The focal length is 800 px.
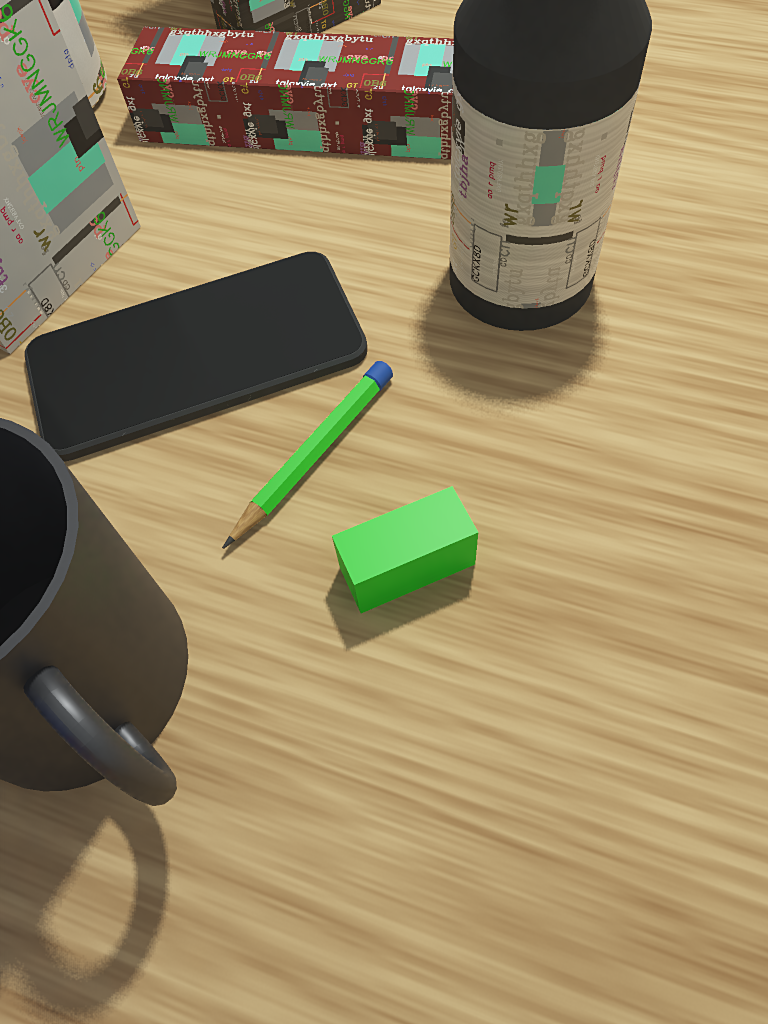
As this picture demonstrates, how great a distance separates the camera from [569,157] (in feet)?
0.96

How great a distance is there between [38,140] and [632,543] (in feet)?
0.99

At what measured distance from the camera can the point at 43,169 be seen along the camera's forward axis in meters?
0.35

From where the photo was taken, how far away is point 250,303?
1.246ft

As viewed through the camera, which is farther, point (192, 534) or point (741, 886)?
point (192, 534)

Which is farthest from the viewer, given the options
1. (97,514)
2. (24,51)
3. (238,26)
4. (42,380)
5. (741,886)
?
(238,26)

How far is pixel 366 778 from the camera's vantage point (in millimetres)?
281

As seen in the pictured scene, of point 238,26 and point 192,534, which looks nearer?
point 192,534

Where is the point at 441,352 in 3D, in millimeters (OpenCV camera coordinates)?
(26, -73, 369)

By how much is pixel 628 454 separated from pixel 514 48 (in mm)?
159

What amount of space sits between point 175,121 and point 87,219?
9.3 centimetres

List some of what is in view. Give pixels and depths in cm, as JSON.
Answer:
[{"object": "block", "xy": [406, 549], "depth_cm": 29.1}, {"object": "pencil", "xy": [312, 449], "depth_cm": 33.7}]

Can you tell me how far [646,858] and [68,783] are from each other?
197 millimetres

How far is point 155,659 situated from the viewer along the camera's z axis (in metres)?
0.27

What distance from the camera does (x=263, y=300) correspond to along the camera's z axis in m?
0.38

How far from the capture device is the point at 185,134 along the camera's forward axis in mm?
445

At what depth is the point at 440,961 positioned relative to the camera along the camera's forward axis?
25.3cm

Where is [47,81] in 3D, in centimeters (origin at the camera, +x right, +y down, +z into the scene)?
(-14.1, -18.0, 33.6)
